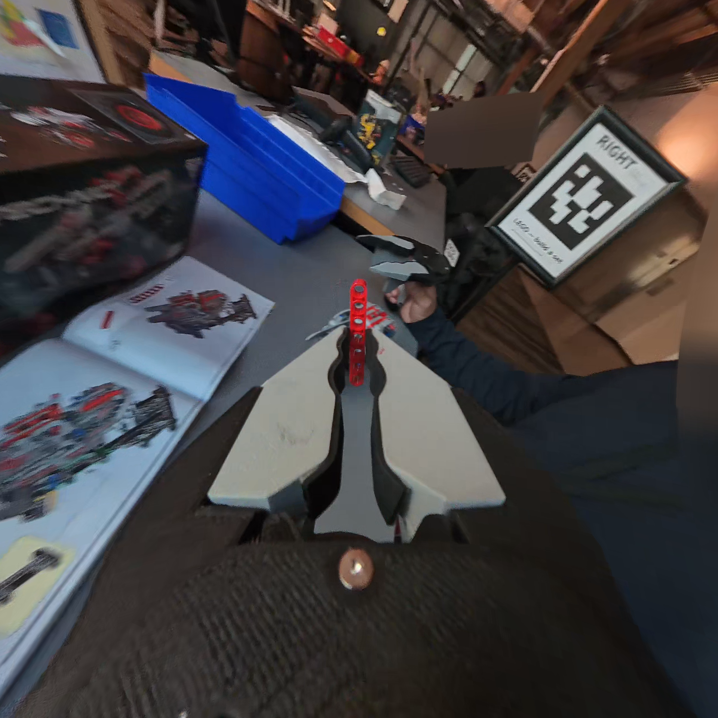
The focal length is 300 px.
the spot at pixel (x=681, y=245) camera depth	470.1 cm.
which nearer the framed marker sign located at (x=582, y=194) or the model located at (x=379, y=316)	The model.
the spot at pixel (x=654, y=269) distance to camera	486.5 cm.
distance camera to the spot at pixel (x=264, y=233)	53.2 cm.
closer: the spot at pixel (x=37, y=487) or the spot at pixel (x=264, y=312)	The spot at pixel (x=37, y=487).
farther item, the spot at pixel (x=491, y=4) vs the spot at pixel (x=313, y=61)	The spot at pixel (x=491, y=4).
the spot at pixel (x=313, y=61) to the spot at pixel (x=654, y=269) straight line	595.4 cm.
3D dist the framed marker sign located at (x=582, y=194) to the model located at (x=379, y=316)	67.2 cm.
